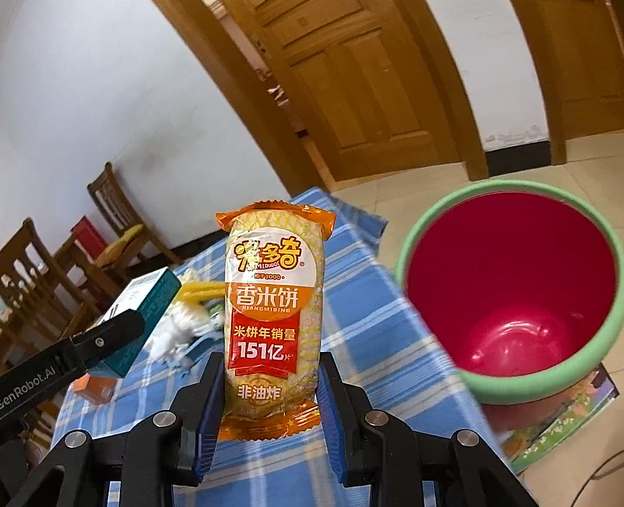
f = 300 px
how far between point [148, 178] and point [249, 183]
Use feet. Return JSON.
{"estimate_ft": 2.3}
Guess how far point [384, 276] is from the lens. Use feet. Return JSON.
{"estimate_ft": 0.9}
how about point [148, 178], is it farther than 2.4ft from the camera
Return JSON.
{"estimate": true}
